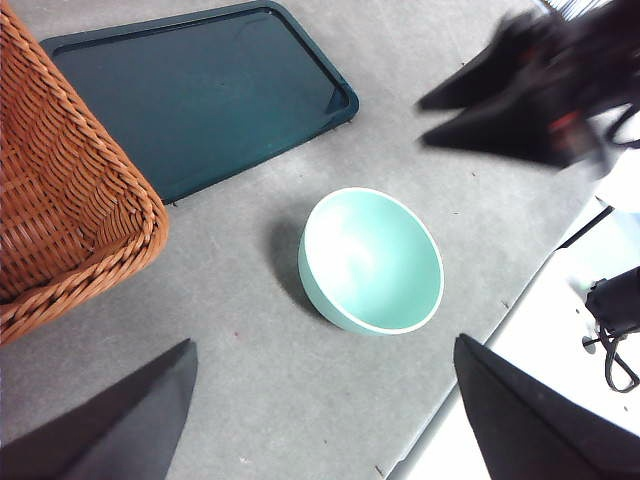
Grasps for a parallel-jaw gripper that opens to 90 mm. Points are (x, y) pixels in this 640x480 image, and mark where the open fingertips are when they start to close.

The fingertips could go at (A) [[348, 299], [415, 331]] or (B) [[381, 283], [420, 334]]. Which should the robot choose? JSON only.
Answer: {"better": "B", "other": "off_balance"}

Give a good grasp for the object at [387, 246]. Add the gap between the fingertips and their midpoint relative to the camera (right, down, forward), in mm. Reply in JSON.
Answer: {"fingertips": [[290, 193], [344, 241]], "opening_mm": 59, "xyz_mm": [-8, -19, 374]}

